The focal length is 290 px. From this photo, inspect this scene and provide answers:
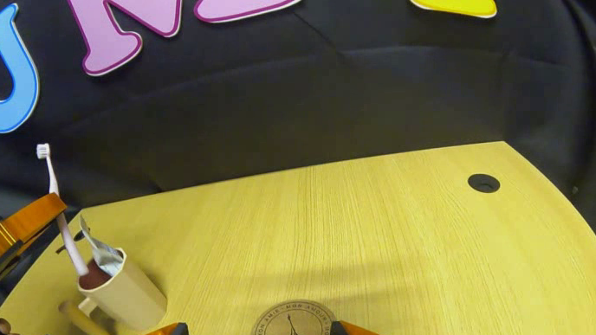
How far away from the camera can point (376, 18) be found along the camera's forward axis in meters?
0.34

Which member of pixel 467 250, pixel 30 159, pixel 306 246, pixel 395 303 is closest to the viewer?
pixel 395 303

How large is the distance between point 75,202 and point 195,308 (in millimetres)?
577

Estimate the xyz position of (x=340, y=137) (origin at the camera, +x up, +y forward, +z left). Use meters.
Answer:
(0.061, 0.483, -0.075)

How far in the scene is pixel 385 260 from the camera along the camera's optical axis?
28.8 cm

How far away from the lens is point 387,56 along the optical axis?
0.38 meters

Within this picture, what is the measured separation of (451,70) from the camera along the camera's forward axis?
38.3cm

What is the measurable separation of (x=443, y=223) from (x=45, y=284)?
72.4 centimetres

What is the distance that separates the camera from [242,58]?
384 millimetres

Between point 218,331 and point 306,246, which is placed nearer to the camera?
point 218,331

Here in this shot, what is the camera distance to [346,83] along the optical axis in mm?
415

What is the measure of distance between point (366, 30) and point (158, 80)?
33.2cm

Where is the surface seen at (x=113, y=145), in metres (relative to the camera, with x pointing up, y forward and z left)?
(0.064, 0.476, 0.367)

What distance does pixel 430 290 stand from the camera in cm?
23.4

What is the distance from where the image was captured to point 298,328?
0.23m

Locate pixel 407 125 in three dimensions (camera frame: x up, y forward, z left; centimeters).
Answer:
(8.8, 45.9, -19.2)

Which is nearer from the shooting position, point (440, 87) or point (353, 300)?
point (353, 300)

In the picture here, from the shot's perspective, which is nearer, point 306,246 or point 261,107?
point 306,246

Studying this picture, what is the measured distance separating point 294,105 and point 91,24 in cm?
37.7

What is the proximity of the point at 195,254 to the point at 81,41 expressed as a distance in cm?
45.2

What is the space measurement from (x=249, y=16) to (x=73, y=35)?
0.30 metres

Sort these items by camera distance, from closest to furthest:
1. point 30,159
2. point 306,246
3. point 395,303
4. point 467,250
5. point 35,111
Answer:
point 395,303 < point 467,250 < point 306,246 < point 35,111 < point 30,159

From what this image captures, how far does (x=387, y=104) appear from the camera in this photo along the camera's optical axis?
1.432 ft
